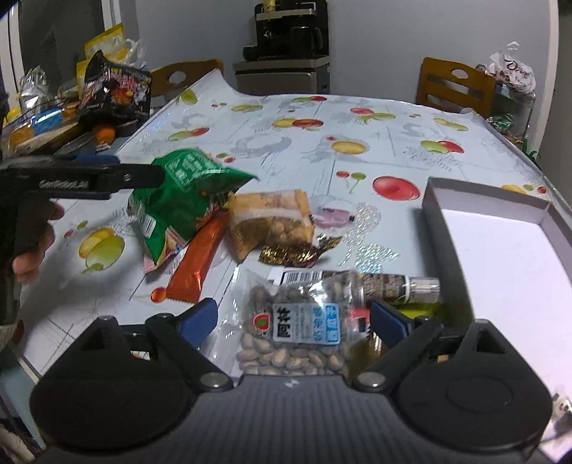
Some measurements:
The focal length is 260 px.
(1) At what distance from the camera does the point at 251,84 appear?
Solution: 1.09 m
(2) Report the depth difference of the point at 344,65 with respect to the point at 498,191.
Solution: 0.99 m
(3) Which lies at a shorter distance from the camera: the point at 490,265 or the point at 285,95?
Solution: The point at 490,265
